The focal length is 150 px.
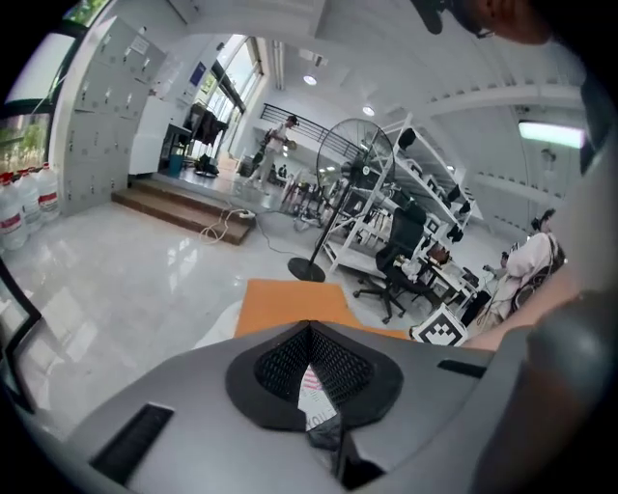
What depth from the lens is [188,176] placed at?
6.019 ft

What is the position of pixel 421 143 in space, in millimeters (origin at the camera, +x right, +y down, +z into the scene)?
(1291, -1204, 1214)

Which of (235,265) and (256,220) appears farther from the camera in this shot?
(256,220)

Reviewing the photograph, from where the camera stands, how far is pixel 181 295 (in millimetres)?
645

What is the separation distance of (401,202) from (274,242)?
1598 millimetres

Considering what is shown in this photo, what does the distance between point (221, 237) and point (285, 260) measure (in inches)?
26.43

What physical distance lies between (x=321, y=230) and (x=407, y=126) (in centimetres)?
167.9

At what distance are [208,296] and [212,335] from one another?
411mm

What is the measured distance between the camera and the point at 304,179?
262.3cm

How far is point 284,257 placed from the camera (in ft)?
5.134

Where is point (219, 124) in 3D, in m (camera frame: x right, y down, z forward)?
(-1.723, -2.372, 2.047)

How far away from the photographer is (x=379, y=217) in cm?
334.1

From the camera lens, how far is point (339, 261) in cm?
169.8

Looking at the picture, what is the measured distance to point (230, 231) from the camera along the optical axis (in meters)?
1.331

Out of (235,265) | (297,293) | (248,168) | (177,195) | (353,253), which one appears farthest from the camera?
(248,168)

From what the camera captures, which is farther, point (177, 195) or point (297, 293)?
point (177, 195)

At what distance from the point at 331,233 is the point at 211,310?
1.856 m

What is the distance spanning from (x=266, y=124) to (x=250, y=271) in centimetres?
743.6

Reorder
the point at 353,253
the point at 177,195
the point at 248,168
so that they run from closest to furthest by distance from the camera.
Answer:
the point at 177,195, the point at 353,253, the point at 248,168

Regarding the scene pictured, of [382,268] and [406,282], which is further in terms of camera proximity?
[382,268]

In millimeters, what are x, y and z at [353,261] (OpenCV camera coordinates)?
(575, 185, 1826)

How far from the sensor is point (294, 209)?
7.799 ft

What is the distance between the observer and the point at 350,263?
173.2 centimetres
